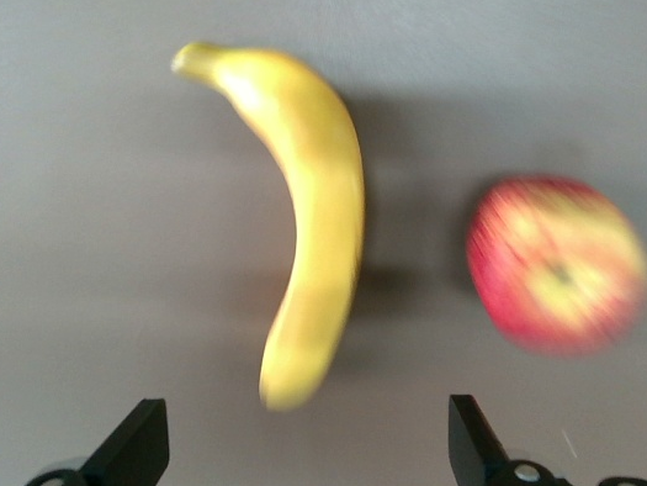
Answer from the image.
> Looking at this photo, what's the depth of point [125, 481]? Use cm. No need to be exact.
The depth is 12 centimetres.
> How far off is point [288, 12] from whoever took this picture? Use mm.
Close to 225 millimetres.
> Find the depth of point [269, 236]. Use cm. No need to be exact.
Maybe 27 centimetres.
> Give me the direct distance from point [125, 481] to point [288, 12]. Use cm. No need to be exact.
That's roughly 20 centimetres.
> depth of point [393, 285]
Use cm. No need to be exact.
Close to 27 centimetres.
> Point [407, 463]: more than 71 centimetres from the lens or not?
No.
